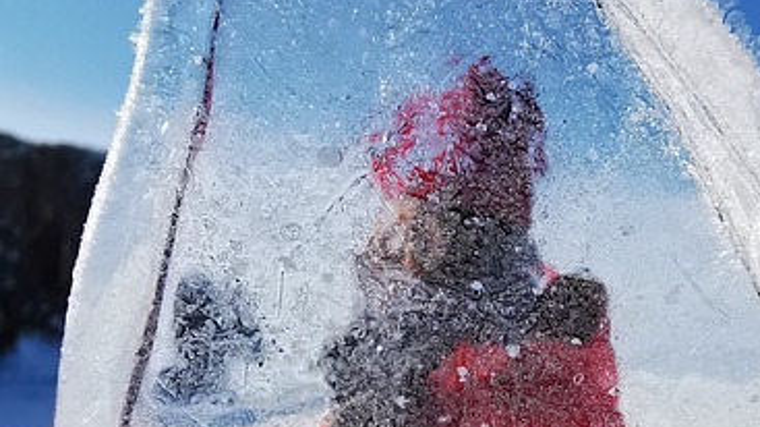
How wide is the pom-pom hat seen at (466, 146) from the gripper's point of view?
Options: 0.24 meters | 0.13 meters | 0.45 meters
0.24 meters
